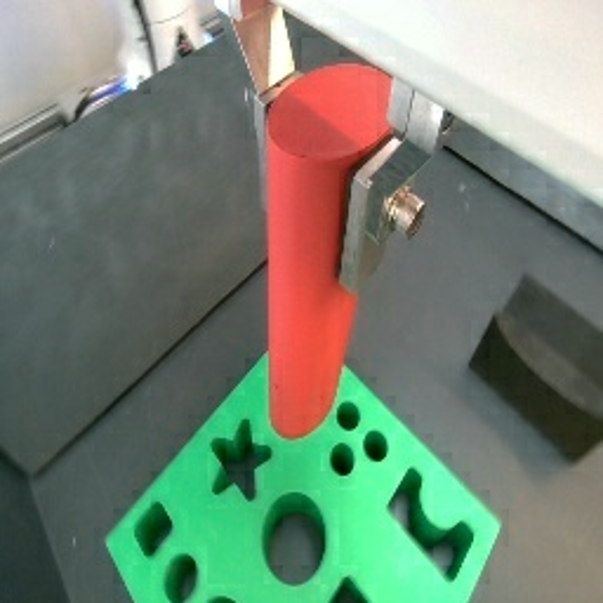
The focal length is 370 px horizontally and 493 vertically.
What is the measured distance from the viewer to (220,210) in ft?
1.496

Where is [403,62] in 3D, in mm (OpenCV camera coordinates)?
(24, -40, 80)

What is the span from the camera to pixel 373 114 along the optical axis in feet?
0.430

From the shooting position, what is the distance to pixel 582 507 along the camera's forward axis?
34.0 centimetres

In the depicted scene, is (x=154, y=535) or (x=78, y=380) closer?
(x=154, y=535)

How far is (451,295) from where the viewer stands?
1.500 feet

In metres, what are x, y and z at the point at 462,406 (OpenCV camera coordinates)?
(0.179, 0.082, 0.391)

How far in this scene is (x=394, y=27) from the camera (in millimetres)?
78

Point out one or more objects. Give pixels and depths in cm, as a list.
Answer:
- green block [201,547]: 29.3 cm

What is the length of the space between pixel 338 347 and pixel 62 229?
12.61 inches

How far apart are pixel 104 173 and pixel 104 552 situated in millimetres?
282

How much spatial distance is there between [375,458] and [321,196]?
0.891 ft

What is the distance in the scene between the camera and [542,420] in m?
0.362

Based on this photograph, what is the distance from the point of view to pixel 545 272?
46.7cm

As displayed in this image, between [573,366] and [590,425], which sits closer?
[590,425]

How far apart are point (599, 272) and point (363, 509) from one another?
1.310 feet

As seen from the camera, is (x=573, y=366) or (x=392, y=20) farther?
(x=573, y=366)

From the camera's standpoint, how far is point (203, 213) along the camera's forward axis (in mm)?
445
